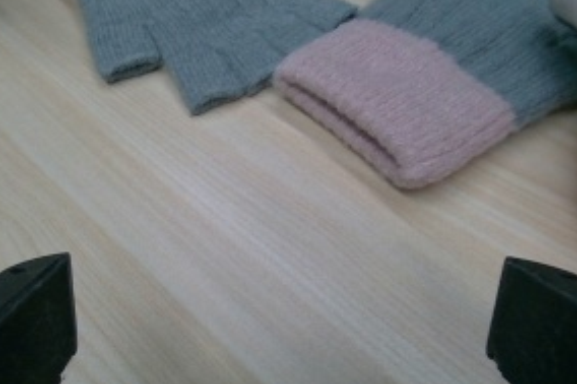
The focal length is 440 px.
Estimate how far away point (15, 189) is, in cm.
16.9
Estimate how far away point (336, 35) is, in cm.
18.2
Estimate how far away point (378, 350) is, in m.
0.13
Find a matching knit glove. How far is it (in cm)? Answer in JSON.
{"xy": [452, 66], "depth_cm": 17.0}
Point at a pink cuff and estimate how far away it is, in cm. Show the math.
Pixel: (372, 80)
Endpoints: (320, 38), (470, 159)
Size in pixels = sqrt((470 - 320)^2 + (159 - 38)^2) = 193 px
Real size: about 7.7 cm
Depth = focal length * real size / size in pixels = 440 * 7.7 / 193 = 17.6 cm
